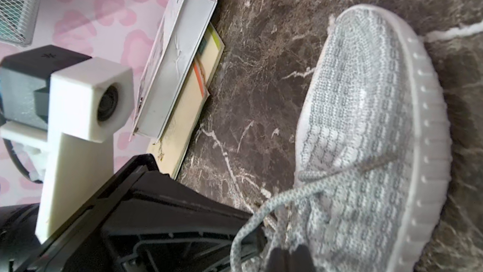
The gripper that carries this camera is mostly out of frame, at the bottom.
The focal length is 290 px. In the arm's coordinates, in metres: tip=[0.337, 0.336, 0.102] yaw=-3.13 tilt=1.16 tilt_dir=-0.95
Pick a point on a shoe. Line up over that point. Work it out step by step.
Shoe: pixel (361, 206)
Going straight down, the gripper lands at: (391, 256)
Gap right in the picture ≈ -0.006 m
Gap up in the picture ≈ 0.019 m
Picture right, in the arm's axes = (cos(yaw), sin(yaw)) = (cos(-3.13), sin(-3.13)) = (-1.000, -0.012)
Picture up, in the arm's axes = (-sin(yaw), cos(yaw)) = (0.012, -1.000)
Move = gap right × picture right + gap up × picture up = -0.006 × (-1.000, -0.012) + 0.019 × (0.012, -1.000) = (0.006, -0.019) m
New position = tip + move = (0.337, 0.336) + (0.006, -0.019) = (0.343, 0.317) m
Distance to move = √(0.006² + (-0.019)²) = 0.01992 m
Lined up already (within 0.02 m)? 0.01992 < 0.02, so yes
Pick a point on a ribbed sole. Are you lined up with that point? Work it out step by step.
Ribbed sole: pixel (430, 143)
Going straight down, the gripper lands at: (391, 256)
Gap right in the picture ≈ 0.022 m
Gap up in the picture ≈ 0.044 m
Picture right, in the arm's axes = (cos(yaw), sin(yaw)) = (cos(-3.13), sin(-3.13)) = (-1.000, -0.012)
Picture up, in the arm's axes = (-sin(yaw), cos(yaw)) = (0.012, -1.000)
Move = gap right × picture right + gap up × picture up = 0.022 × (-1.000, -0.012) + 0.044 × (0.012, -1.000) = (-0.021, -0.044) m
New position = tip + move = (0.337, 0.336) + (-0.021, -0.044) = (0.316, 0.292) m
Distance to move = √((-0.021)² + (-0.044)²) = 0.049 m
Lined up (within 0.02 m)? 0.049 ≥ 0.02, so no
